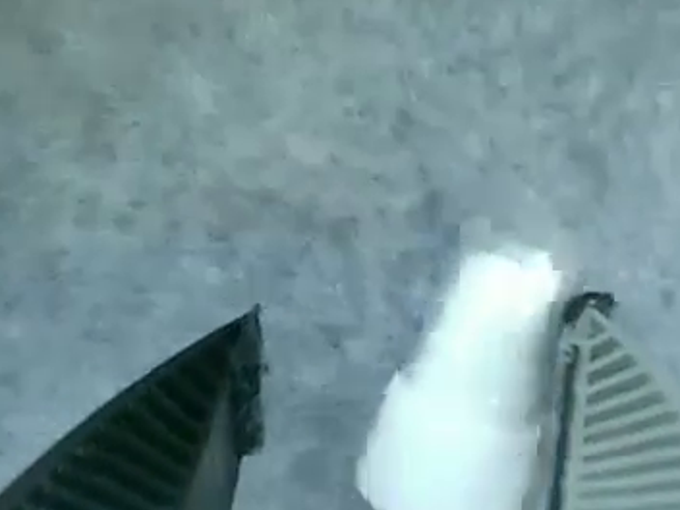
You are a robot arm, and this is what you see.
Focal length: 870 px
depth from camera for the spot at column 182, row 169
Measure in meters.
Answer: Roughly 0.146 meters.
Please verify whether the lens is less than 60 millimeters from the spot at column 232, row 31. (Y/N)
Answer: N.
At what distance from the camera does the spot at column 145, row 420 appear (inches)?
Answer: Roughly 4.3 inches.
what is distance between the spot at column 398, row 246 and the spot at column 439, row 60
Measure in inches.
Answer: Roughly 1.1 inches.
